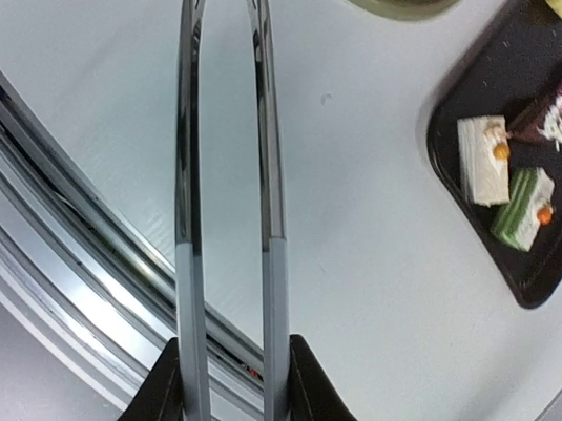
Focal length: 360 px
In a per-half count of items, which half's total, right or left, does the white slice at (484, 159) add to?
right

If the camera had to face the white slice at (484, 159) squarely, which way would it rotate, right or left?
right

